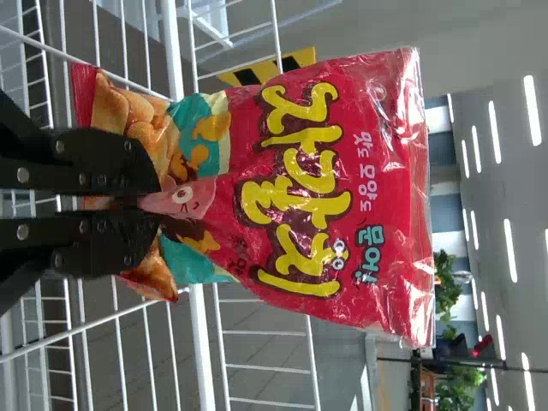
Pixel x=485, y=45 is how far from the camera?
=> ~1.250 m
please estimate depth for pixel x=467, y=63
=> ~1.390 m
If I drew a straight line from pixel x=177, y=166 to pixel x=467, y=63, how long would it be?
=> ~1.580 m
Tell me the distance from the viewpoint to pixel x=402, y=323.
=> ~0.179 m
